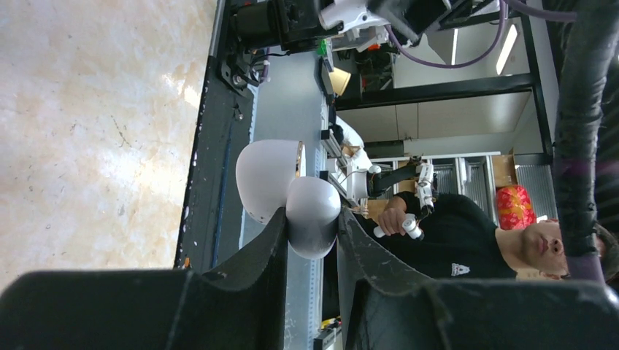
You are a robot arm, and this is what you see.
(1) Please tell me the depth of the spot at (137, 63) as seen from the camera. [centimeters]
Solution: 30.0
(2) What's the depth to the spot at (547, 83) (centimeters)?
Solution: 370.6
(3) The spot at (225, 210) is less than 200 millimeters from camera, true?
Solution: no
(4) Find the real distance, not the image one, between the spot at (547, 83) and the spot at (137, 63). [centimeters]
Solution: 460.6
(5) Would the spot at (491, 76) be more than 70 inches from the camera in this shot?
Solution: yes
